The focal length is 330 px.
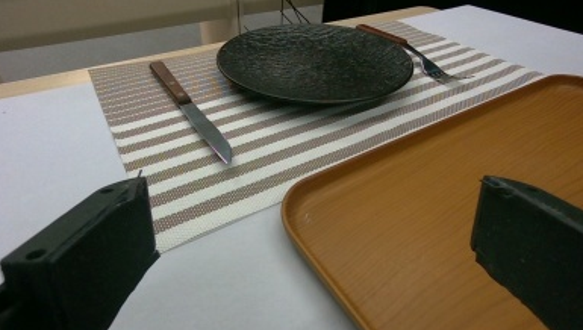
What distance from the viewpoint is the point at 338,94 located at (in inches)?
12.46

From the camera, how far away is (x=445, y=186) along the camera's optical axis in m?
0.231

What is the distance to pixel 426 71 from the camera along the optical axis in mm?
391

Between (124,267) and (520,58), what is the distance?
527 millimetres

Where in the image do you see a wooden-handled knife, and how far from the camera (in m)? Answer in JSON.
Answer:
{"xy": [191, 109], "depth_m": 0.298}

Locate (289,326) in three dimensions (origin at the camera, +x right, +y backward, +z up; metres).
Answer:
(-0.001, -0.156, -0.076)

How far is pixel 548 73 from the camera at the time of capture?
399 millimetres

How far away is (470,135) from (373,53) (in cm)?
16.1

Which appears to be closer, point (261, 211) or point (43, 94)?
point (261, 211)

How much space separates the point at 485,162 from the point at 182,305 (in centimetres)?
23.5

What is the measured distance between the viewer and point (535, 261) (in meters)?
0.064

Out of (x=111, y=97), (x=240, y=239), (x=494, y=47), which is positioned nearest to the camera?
(x=240, y=239)

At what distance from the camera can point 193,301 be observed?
0.162 metres

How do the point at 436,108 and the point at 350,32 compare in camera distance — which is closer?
the point at 436,108

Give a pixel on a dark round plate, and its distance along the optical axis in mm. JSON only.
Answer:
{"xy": [314, 61], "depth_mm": 380}

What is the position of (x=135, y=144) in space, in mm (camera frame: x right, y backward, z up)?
(-126, -262, 16)

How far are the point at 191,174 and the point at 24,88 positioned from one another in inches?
10.21

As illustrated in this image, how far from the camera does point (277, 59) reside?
37.2 cm

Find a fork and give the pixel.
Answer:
(418, 53)

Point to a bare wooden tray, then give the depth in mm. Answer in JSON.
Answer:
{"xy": [452, 209], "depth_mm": 215}

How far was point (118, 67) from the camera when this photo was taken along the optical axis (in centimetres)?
38.2
